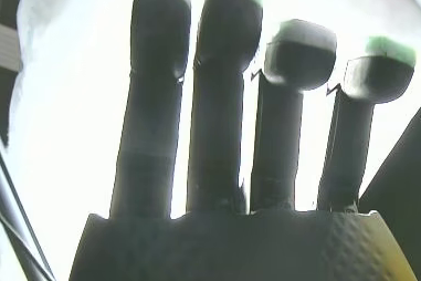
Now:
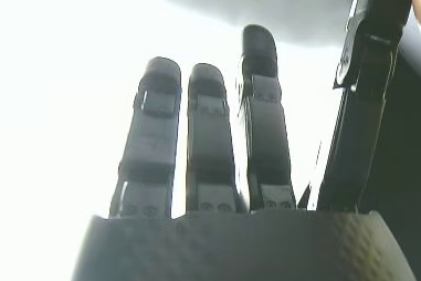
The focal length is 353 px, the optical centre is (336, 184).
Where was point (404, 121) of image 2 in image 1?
out of view
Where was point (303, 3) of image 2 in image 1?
[396, 17]
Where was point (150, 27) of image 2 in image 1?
[312, 15]
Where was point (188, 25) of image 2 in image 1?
[330, 18]
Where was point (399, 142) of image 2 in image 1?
out of view
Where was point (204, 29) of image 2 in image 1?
[338, 22]
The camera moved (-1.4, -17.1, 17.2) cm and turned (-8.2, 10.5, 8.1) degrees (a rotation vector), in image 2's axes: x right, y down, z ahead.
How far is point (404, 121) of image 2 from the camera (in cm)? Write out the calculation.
Same point in image 1: out of view, so can't triangulate
Depth by eye ~ 63.4 cm
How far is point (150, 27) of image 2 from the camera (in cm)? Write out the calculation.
Same point in image 1: (312, 15)
Lens distortion: too large to triangulate
Depth by eye ~ 26.3 cm
